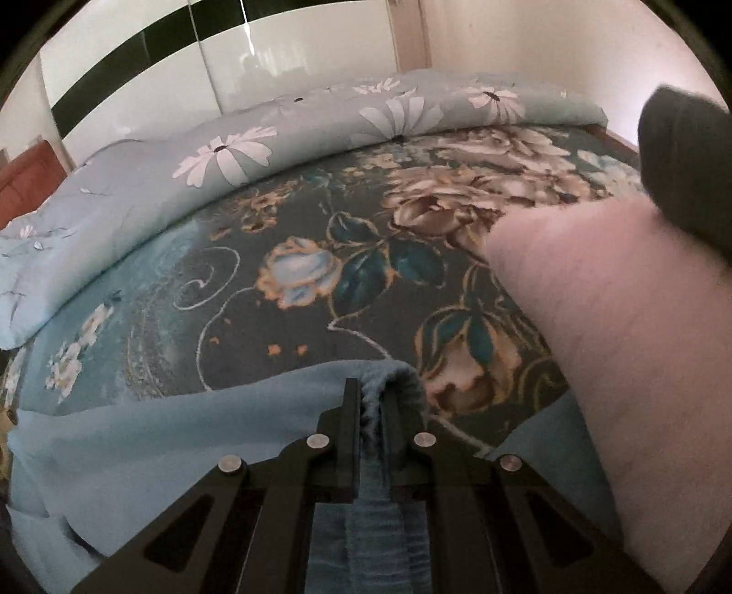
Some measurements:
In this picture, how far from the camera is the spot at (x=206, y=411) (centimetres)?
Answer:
14.0 cm
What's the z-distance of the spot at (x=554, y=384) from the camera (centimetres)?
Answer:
12.5 cm
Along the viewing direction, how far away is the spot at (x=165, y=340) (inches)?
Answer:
7.8 in
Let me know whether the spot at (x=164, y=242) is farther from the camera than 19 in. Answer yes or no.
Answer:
No
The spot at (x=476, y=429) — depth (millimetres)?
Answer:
121 mm
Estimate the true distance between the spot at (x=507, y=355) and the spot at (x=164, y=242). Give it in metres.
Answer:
0.415 m
